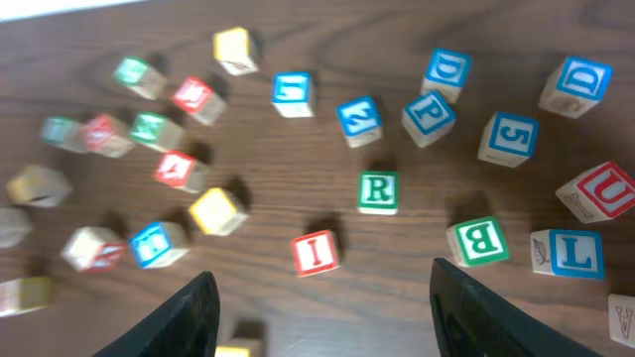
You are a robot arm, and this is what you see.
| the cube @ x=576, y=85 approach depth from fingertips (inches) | 6.8 |
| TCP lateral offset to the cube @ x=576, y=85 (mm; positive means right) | 194 |
